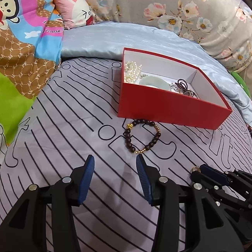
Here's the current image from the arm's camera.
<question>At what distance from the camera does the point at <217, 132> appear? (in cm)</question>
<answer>Around 21.6 cm.</answer>
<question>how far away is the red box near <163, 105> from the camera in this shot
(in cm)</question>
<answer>Approximately 16.9 cm.</answer>
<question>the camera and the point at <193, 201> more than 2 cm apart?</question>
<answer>yes</answer>
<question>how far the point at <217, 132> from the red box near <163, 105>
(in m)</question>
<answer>~0.169 m</answer>
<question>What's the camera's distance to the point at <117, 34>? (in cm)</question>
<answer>Maybe 46.1 cm.</answer>
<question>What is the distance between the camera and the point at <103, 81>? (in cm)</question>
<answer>24.4 cm.</answer>
